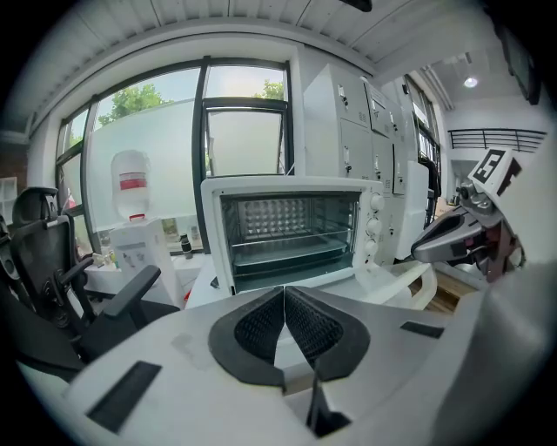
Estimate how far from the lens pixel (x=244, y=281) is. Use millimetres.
303 millimetres
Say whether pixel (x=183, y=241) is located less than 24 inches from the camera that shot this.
no
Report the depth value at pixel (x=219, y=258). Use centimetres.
22.3 centimetres
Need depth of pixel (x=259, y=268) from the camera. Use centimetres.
32.3 centimetres
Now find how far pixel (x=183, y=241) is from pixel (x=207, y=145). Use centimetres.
97.9 centimetres
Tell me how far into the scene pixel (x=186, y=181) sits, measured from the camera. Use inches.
41.7 inches
